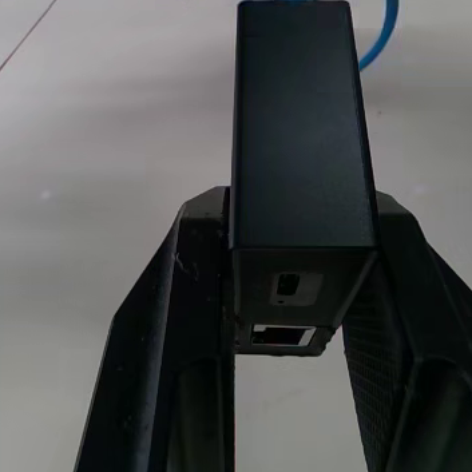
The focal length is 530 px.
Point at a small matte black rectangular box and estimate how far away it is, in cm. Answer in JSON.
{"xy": [304, 210], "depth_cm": 6.7}
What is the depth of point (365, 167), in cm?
7.1
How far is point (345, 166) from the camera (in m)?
0.071
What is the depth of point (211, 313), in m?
0.063
